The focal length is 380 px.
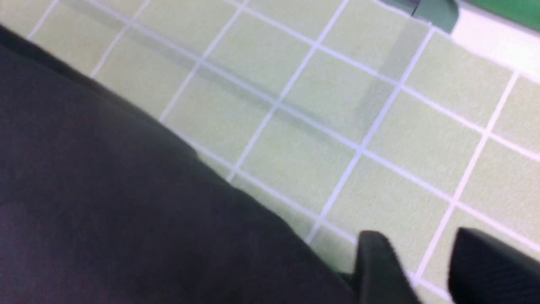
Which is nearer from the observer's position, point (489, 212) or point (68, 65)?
point (489, 212)

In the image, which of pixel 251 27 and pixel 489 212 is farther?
pixel 251 27

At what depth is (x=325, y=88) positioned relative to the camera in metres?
0.189

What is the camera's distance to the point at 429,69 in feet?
0.622

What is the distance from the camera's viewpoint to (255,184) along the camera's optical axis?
0.180m

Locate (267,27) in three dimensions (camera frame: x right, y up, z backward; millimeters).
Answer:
(-6, 69, -201)

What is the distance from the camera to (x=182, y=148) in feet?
0.599

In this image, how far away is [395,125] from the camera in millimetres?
182

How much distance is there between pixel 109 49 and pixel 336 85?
0.393 ft

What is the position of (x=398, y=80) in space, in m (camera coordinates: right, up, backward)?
(0.059, 0.038, -0.189)

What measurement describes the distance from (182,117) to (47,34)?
0.092 m

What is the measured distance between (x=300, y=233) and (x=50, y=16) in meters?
0.180

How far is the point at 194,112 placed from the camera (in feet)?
0.622

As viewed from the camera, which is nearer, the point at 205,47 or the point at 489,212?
the point at 489,212

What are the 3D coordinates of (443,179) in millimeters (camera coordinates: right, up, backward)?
(75, -9, -174)

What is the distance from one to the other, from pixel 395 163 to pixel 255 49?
9.1 cm

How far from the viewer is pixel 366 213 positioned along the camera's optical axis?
173 mm

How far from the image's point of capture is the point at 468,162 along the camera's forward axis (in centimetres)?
17.6

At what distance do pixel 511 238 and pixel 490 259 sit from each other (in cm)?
9.4

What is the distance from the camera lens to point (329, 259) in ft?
0.552

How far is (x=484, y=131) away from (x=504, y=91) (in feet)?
0.078
